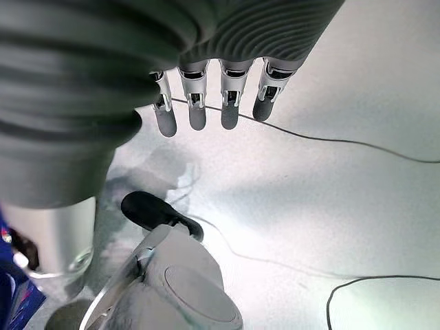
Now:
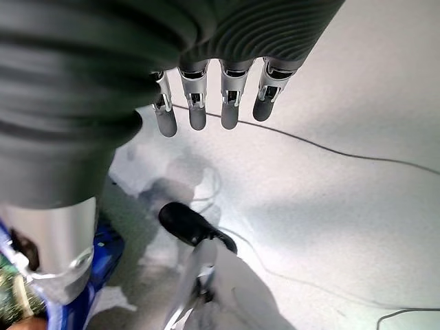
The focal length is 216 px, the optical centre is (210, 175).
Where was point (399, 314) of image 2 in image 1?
[355, 283]
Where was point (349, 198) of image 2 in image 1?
[309, 178]
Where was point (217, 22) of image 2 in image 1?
on the gripper
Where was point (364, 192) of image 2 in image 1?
[322, 172]
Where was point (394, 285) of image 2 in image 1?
[350, 257]
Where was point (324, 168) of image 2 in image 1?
[286, 150]
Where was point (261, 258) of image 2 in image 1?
[228, 241]
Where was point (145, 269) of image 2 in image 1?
[109, 261]
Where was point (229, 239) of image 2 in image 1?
[195, 224]
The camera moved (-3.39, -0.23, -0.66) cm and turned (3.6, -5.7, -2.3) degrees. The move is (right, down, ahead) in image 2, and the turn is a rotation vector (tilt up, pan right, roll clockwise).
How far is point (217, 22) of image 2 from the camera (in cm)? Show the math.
Match in image 1: it moves with the camera, so can't triangulate
Depth: about 5.5 cm
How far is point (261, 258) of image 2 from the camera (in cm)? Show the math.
Match in image 1: (228, 241)
Lens distortion: small
With the camera's turn undone = (228, 241) rotated by (-3.6, 5.7, 2.3) degrees = (247, 258)
Parallax in x = 247 - 261 = -14 px
Pixels from centre = 247 - 210 = 37 px
Depth = (focal length * move right - pixels from centre * move ahead) / parallax = (216 * (-3.39) - 37 * (-0.66)) / (-14) = (-732.24 - (-24.42)) / (-14) = -707.82 / (-14) = 50.6 cm
